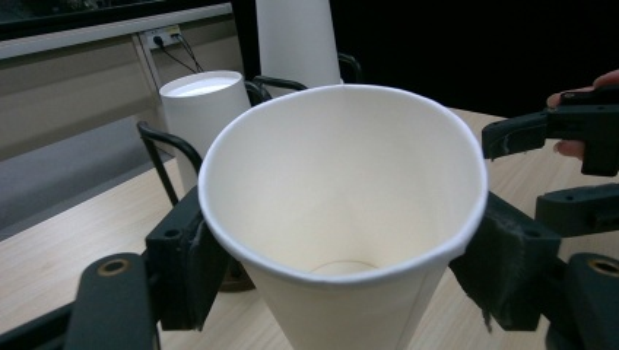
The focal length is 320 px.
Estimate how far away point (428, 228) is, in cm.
9.1
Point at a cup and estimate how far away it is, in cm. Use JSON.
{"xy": [342, 178], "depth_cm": 11.3}
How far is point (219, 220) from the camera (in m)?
0.067
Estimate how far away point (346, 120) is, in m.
0.096
